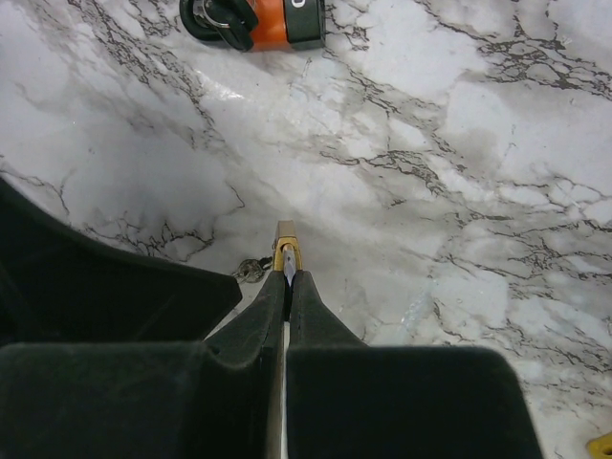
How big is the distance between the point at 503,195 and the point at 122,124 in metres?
0.209

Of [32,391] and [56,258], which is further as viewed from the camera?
[56,258]

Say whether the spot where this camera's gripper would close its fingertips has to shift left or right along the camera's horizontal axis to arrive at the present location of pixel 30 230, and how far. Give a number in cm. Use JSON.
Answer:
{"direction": "left", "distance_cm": 6.6}

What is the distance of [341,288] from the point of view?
209 mm

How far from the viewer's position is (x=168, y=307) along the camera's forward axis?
14.0 centimetres

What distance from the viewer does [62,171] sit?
0.216 metres

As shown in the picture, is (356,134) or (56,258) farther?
(356,134)

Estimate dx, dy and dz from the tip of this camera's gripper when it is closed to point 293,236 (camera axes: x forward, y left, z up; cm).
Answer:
(1.8, 0.1, 1.7)

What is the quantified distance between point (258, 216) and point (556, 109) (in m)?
0.160

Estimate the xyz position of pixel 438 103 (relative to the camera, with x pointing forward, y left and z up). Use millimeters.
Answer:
(188, -66, 64)

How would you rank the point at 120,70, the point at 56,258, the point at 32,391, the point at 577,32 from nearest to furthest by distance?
1. the point at 32,391
2. the point at 56,258
3. the point at 577,32
4. the point at 120,70

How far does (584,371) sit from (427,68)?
0.183m

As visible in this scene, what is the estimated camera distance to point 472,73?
0.184 metres

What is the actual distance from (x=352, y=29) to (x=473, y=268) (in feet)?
0.455

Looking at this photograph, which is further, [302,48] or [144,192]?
[144,192]

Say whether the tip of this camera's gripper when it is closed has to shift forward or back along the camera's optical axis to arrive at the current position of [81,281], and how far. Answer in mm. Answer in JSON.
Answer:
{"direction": "back", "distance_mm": 38}

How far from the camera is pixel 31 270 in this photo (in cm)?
9.9

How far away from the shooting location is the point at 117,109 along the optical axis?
20.7cm

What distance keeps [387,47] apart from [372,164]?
0.192 ft

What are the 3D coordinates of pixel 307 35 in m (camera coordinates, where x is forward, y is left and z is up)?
(0.171, 0.001, 0.090)

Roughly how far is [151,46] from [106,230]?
4.20 inches

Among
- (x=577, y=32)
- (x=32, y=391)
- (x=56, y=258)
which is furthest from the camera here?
(x=577, y=32)

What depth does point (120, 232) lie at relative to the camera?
218mm

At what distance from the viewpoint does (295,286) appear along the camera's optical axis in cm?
12.5

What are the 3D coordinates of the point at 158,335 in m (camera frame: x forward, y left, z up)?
(0.136, 0.055, -0.038)

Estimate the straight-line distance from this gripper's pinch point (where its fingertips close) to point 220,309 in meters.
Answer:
0.038

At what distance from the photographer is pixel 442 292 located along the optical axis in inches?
8.02
